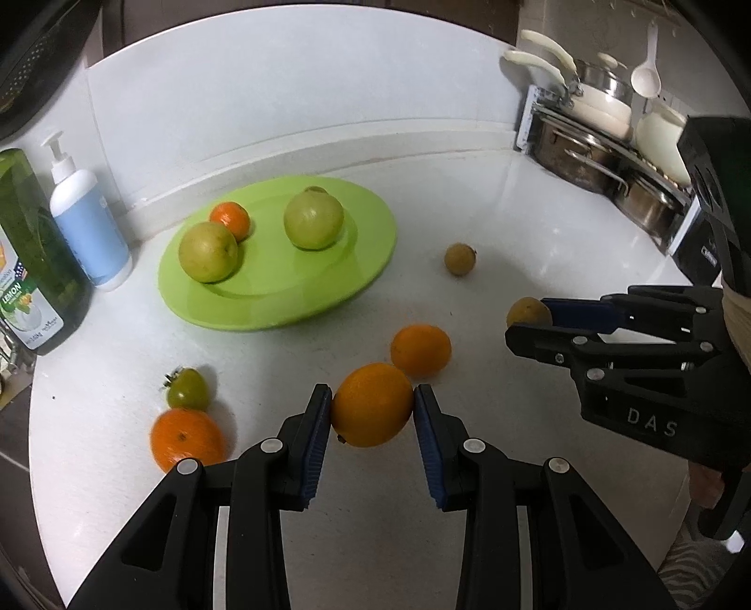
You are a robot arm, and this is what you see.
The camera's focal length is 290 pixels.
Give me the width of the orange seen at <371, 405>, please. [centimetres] 3.6 cm
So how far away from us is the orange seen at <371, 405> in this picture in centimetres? 10.5 cm
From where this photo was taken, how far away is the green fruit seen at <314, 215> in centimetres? 21.1 cm
